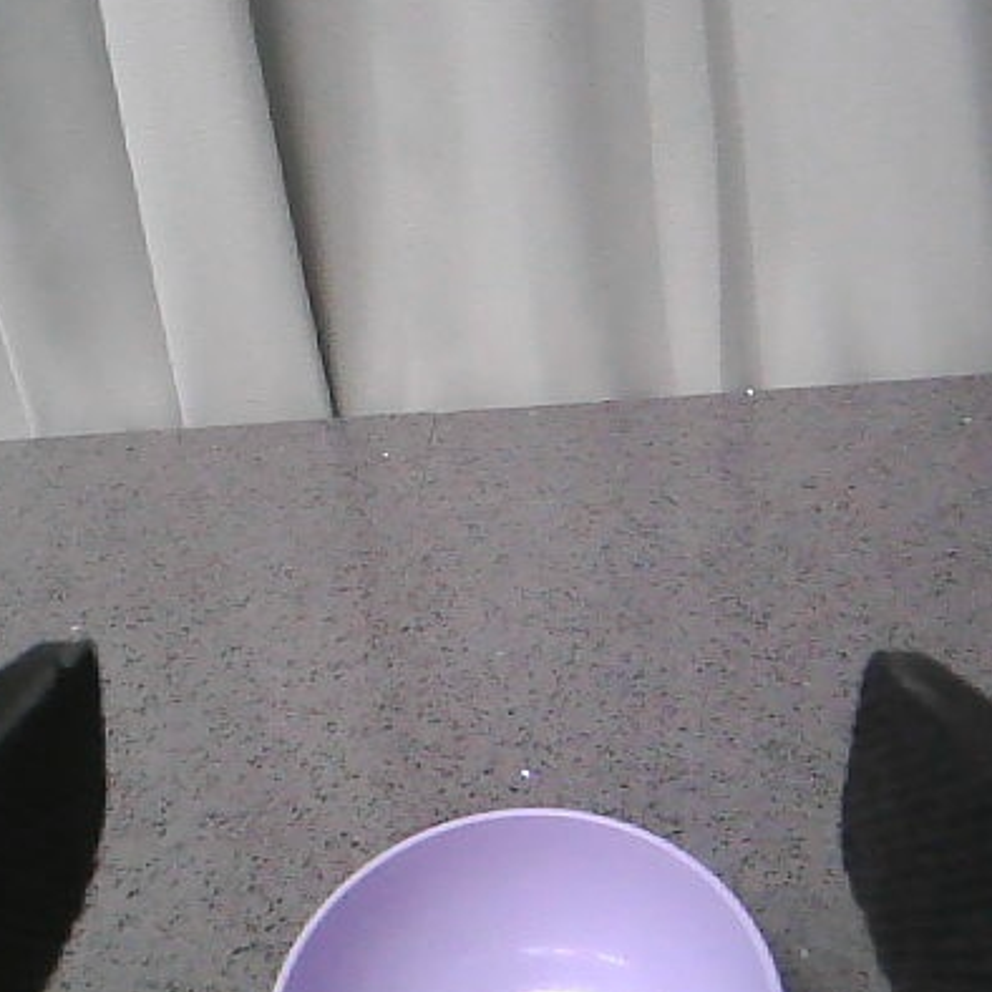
The side offset from the fingertips to the lavender bowl located at (514, 937) works out to 1.0 cm to the right.
Viewed through the wrist-mounted camera, the lavender bowl located at (514, 937) is displaced vertically from the gripper's boresight by 20.7 cm down.
The distance from the camera to the lavender bowl located at (514, 937) is 37.8 cm.
